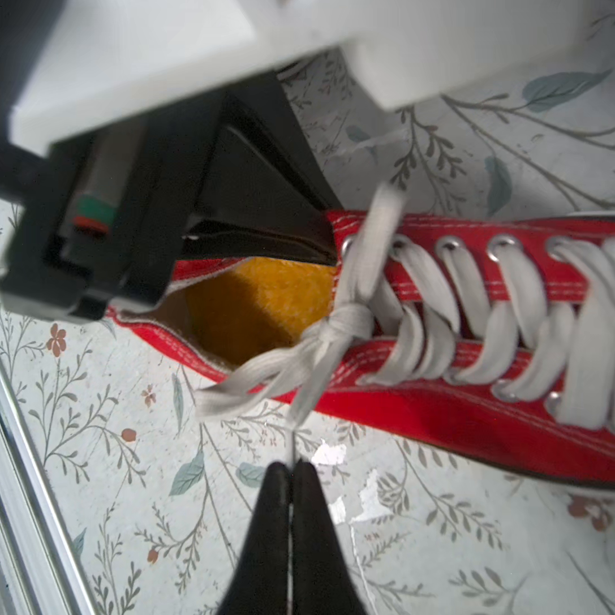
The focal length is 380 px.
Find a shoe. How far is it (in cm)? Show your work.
Pixel: (464, 352)
Edge pixels: (476, 459), (499, 223)
Size in the image = sqrt((499 - 476)^2 + (459 - 223)^2) = 237 px
True size ≈ 7.5 cm
Distance from the camera = focal length * true size / size in the image = 380 * 7.5 / 237 = 12.0 cm
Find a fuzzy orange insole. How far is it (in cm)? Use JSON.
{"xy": [253, 309], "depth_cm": 19.7}
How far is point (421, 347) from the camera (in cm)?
12.4
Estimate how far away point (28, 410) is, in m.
0.254
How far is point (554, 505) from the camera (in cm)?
14.9
